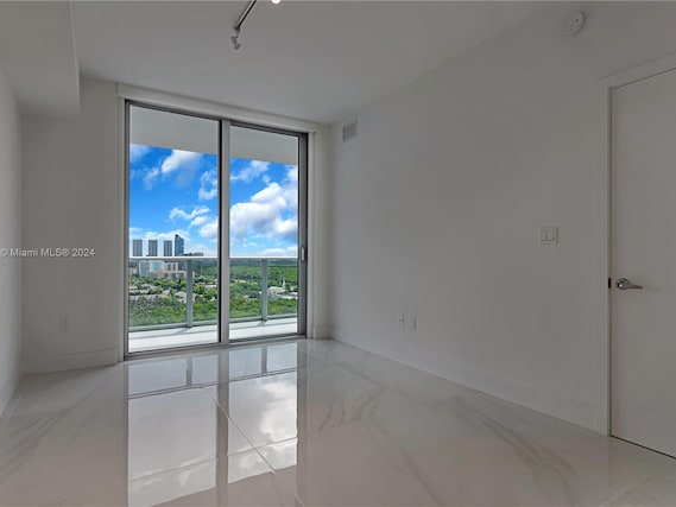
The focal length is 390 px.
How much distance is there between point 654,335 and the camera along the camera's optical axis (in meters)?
2.19

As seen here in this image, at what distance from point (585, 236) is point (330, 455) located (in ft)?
6.50

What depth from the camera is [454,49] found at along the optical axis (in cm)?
308

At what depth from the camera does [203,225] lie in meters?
4.33

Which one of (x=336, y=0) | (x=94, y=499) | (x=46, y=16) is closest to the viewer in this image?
(x=94, y=499)

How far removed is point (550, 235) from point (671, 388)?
1.03 metres

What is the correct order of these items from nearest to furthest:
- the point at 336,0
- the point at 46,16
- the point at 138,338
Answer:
the point at 46,16 → the point at 336,0 → the point at 138,338

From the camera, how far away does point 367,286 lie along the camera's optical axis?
4.24 m

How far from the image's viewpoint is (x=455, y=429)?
93.2 inches

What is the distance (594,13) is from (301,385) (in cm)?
317

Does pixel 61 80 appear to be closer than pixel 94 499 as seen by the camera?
No

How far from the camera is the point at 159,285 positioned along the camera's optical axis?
4.28m

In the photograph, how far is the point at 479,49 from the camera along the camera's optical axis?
3.04 metres

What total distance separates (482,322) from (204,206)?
10.2 feet

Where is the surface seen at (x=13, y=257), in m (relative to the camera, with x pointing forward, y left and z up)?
(2.91, 2.52, -0.03)

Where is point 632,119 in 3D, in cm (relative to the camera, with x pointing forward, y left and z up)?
(226, -166, 76)

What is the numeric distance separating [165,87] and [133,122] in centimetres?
61

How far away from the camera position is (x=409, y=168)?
145 inches

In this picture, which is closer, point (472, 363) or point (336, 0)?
point (336, 0)

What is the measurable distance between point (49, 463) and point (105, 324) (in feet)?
6.24

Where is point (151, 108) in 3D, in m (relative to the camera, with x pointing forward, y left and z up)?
(3.92, 1.92, 1.49)

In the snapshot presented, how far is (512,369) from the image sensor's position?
2.84 m
